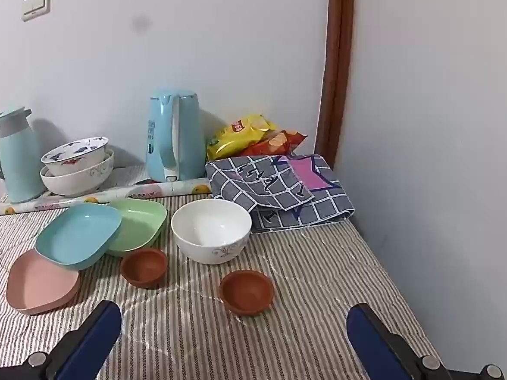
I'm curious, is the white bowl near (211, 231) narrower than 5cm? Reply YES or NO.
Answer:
NO
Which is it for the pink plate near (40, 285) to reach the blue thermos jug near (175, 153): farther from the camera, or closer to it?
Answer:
farther
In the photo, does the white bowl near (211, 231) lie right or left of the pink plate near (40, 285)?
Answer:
right
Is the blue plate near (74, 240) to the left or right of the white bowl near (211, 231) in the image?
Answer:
left
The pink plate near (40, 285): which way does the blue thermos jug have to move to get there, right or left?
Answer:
left
